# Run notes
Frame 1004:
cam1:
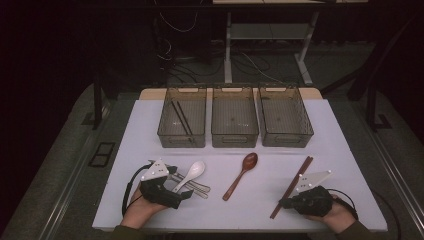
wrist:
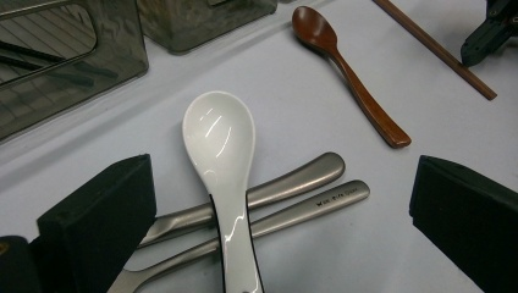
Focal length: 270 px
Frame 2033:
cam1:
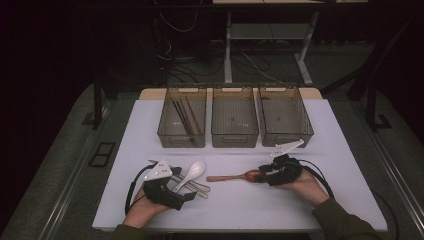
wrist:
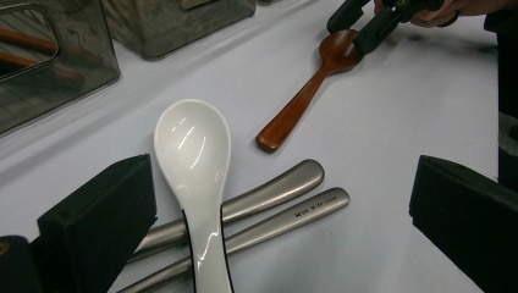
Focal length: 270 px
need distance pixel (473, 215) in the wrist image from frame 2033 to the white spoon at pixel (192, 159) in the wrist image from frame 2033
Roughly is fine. Around 12 centimetres
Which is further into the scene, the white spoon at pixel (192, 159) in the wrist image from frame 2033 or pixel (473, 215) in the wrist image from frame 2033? The white spoon at pixel (192, 159) in the wrist image from frame 2033
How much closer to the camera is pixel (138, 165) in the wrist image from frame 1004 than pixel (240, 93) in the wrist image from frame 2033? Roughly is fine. 13 centimetres
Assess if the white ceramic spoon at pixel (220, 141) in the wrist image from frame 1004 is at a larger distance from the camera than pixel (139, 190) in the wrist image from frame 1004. Yes
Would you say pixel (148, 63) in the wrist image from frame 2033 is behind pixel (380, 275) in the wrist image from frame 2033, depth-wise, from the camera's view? Yes
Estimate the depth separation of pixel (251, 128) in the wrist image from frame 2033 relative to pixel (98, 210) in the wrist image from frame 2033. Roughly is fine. Around 12 centimetres
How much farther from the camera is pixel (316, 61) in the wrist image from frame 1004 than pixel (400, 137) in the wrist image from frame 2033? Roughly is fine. 5 centimetres
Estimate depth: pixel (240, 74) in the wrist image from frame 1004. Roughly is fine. Around 22 centimetres
